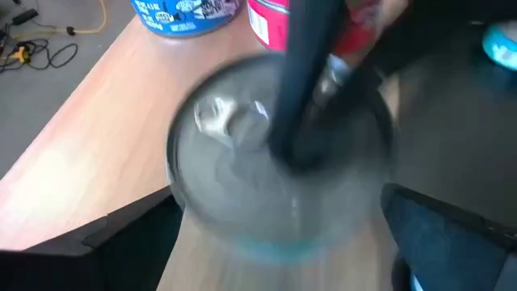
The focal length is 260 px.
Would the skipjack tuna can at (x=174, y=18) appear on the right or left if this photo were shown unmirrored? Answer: Left.
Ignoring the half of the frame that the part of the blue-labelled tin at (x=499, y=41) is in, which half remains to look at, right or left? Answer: Left.
